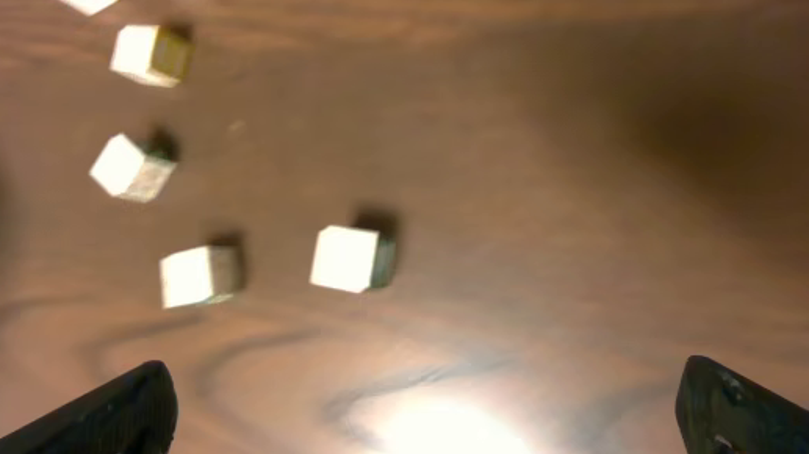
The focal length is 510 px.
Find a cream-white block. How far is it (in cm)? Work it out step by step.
Pixel: (130, 172)
Endpoints: (116, 196), (143, 150)
Span in the image = √((143 - 116)² + (196 - 150)²) = 53 px
Real span ≈ 3.5 cm
Distance from the camera = focal length · real span / span in the image = 510 · 3.5 / 53 = 33.7 cm
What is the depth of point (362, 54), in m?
0.314
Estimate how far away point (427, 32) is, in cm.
30.1
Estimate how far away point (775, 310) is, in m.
0.230
